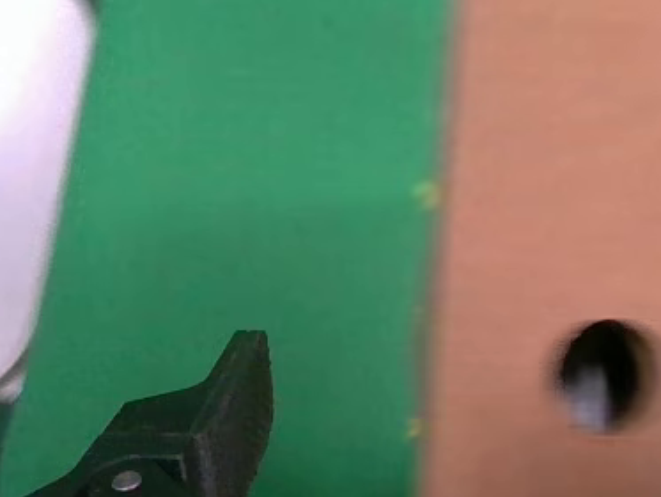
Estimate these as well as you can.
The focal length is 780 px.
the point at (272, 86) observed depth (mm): 414
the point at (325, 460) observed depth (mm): 373
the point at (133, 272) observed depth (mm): 404
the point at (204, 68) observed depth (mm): 422
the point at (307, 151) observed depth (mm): 404
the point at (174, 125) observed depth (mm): 418
